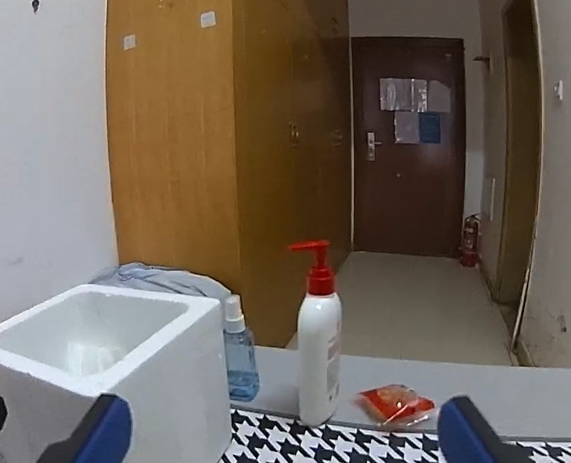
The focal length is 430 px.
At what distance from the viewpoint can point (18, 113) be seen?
1179mm

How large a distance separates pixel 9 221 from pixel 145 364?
1.232 metres

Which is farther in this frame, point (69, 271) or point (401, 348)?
point (401, 348)

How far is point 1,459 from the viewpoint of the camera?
0.336 meters

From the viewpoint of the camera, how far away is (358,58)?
3.629m

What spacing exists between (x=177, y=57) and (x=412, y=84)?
8.703ft

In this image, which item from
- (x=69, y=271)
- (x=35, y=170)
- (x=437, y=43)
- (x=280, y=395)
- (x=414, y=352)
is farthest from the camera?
(x=437, y=43)

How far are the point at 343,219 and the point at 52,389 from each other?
3372mm

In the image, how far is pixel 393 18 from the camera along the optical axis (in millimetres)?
3459

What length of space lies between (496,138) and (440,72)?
3.157 ft

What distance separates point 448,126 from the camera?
137.99 inches

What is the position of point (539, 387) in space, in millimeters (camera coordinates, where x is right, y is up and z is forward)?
(336, -194, 454)

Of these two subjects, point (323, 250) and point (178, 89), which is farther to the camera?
point (178, 89)

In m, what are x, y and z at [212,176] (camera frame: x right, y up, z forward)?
(-0.267, 0.206, 1.529)

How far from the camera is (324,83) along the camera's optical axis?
2.773 m

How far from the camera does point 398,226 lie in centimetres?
381.3

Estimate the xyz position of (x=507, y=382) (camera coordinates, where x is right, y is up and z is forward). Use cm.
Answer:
(29.6, -19.2, 47.6)

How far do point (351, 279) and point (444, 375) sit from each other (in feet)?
8.967

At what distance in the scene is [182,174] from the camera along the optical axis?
1.568 m

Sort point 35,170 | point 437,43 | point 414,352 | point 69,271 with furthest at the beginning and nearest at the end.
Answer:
1. point 437,43
2. point 414,352
3. point 69,271
4. point 35,170

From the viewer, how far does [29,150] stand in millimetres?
1243

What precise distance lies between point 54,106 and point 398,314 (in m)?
2.192

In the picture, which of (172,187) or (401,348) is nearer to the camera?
(172,187)
